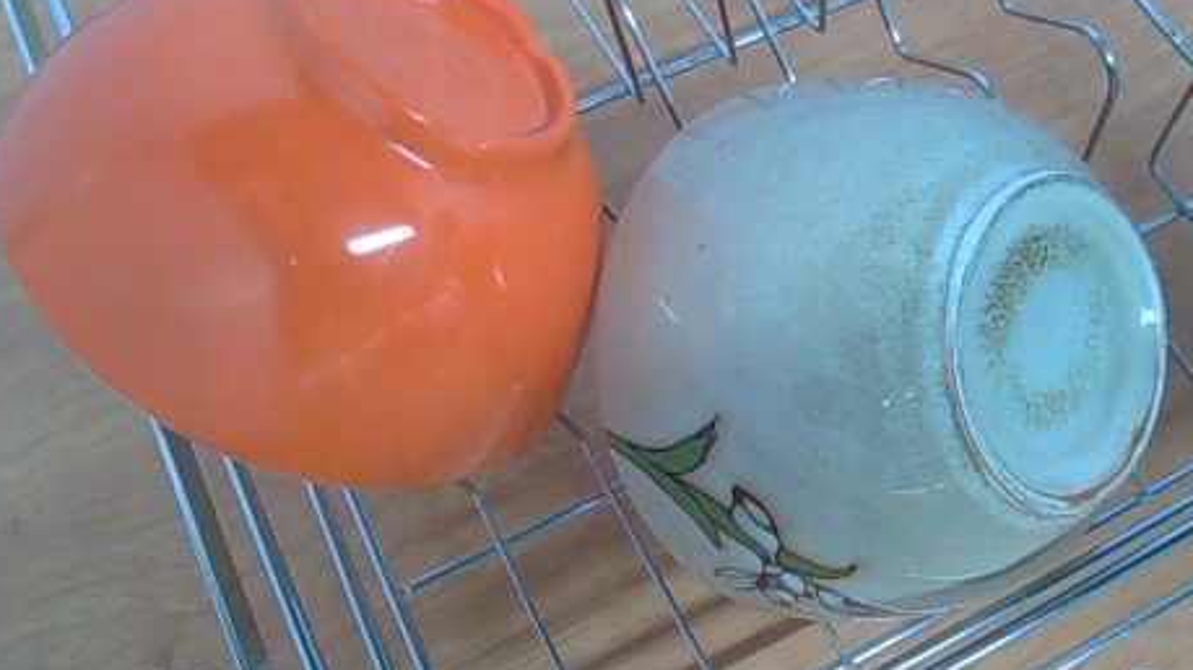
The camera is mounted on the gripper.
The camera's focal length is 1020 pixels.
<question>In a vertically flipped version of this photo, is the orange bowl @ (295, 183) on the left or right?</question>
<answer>left</answer>
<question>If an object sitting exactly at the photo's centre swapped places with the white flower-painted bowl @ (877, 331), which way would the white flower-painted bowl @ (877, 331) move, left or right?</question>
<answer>left</answer>
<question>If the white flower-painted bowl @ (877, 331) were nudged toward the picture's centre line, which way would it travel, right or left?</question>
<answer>left</answer>
